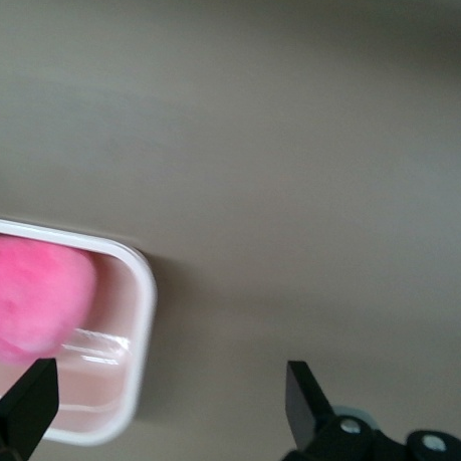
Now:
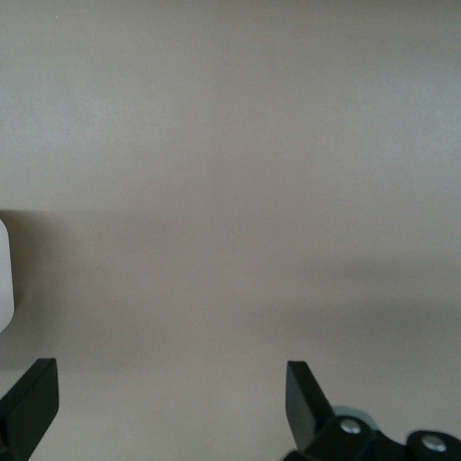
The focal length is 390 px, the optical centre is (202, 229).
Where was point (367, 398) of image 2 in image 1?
out of view
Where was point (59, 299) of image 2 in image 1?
[186, 350]
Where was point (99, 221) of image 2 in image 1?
[247, 277]
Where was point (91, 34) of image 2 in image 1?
[281, 93]
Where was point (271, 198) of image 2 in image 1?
[427, 285]
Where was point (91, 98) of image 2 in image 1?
[267, 154]
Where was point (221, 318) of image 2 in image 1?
[350, 399]
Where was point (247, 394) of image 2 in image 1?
out of view
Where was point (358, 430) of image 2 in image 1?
on the gripper
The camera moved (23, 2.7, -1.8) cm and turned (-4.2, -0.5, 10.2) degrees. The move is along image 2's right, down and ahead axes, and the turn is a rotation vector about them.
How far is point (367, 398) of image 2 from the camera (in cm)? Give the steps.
In image 1: out of view, so can't triangulate
Estimated depth ~ 61.1 cm
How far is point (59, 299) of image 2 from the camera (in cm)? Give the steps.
In image 1: (186, 350)
Lens distortion: small
With the camera's turn undone = (186, 350) rotated by (4.2, 0.5, -10.2) degrees = (208, 320)
Shift in x = 208 - 59 = 149 px
Pixels from centre = 208 - 202 = 6 px
Depth = (focal length * move right - pixels from centre * move ahead) / shift = (390 * 23 - 6 * (-1.8)) / 149 = (8970 - (-10.8)) / 149 = 8980.8 / 149 = 60.3 cm
